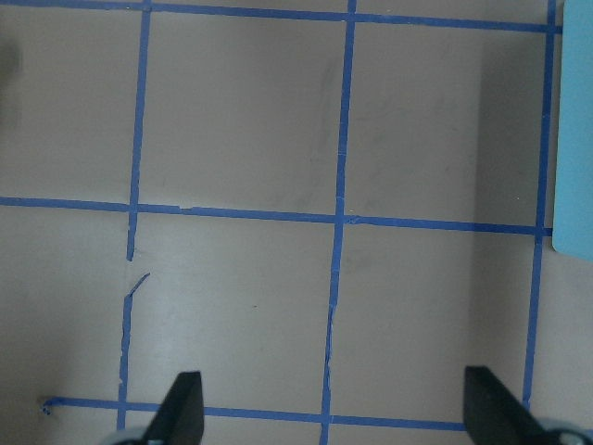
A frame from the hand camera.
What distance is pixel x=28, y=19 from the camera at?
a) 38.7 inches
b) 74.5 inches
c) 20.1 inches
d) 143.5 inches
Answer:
c
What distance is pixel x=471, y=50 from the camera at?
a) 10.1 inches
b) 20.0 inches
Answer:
b
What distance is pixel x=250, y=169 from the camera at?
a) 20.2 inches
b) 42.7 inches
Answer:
a
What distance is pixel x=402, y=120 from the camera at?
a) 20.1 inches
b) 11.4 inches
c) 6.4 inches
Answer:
a
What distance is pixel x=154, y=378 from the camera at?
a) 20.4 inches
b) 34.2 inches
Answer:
a
